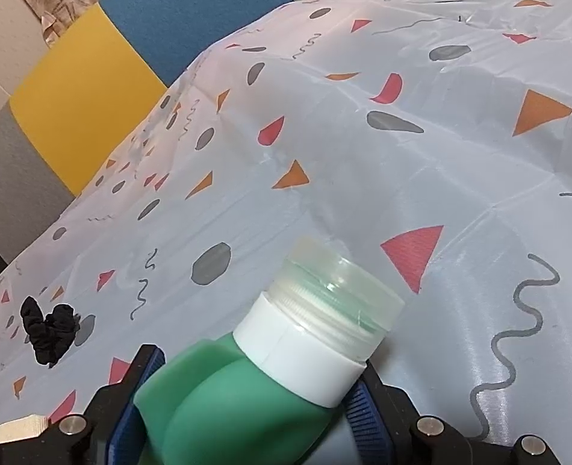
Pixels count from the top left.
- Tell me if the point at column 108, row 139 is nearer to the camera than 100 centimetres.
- yes
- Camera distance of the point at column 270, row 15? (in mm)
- 542 millimetres
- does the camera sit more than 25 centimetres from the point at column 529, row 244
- no
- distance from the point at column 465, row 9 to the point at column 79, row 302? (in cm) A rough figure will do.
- 46 centimetres
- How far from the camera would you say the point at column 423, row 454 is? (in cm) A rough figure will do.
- 7 centimetres
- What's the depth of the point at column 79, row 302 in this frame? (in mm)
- 309 millimetres
